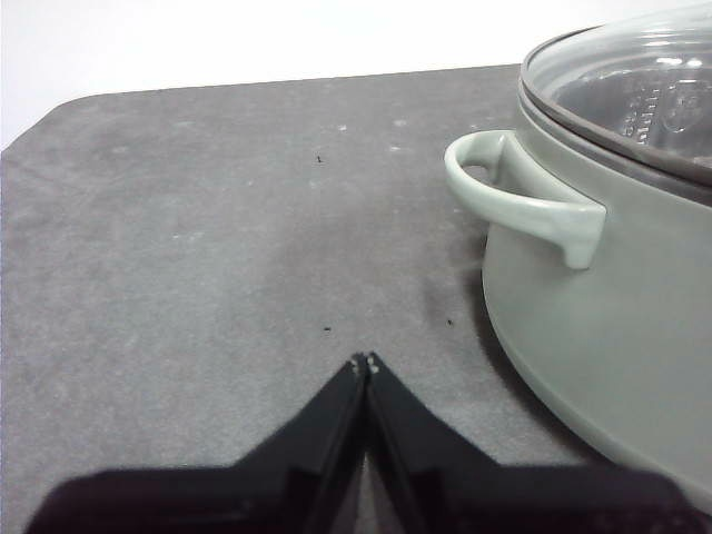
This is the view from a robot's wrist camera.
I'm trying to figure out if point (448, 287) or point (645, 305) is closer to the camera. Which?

Point (645, 305).

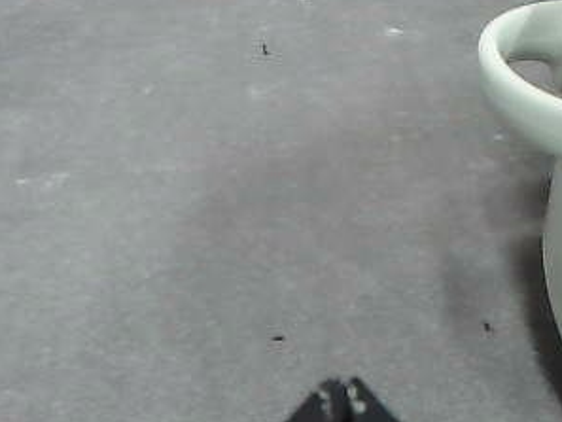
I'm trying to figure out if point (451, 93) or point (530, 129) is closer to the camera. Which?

Point (530, 129).

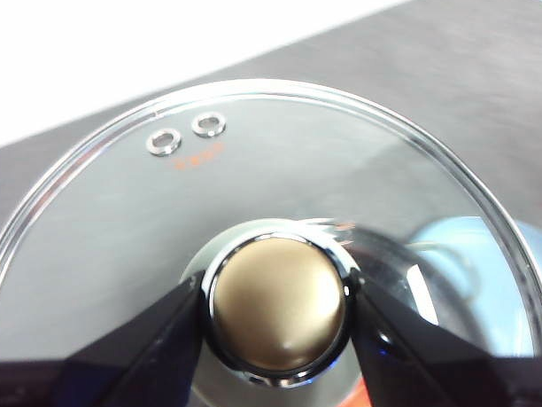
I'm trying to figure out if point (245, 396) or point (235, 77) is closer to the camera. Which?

Point (245, 396).

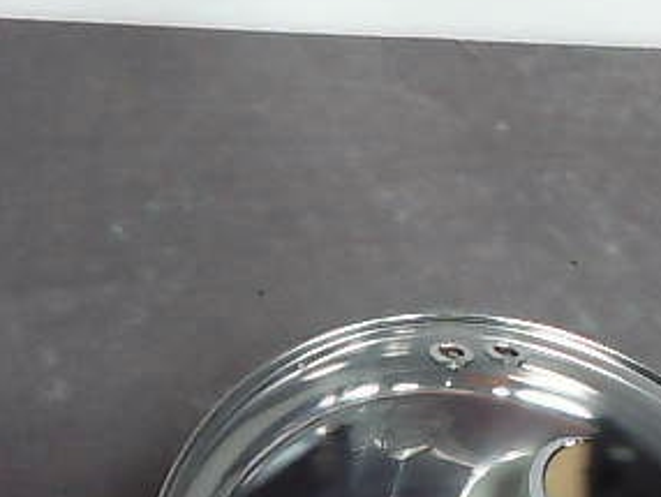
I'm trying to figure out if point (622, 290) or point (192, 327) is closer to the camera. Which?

Point (192, 327).

